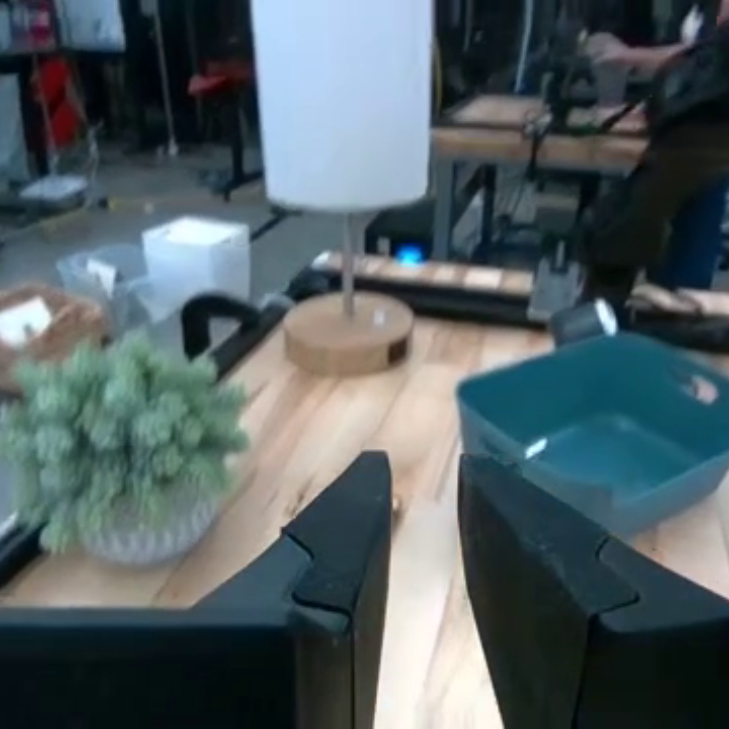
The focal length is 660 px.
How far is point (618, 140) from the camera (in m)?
1.905
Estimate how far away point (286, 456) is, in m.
0.539
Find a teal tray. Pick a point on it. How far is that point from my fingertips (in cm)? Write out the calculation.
Where the fingertips would meet: pixel (427, 485), depth ≈ 11.0 cm
Teal tray: pixel (618, 424), depth ≈ 56.4 cm
Forward = object depth - fingertip depth = 56.4 - 11.0 = 45.4 cm
Right of the fingertips ≈ 20.7 cm
Down from the fingertips ≈ 2.7 cm
Straight-line distance = √(forward² + right² + down²) = √(45.4² + 20.7² + 2.7²) = 50.0 cm
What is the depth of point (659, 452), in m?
0.535
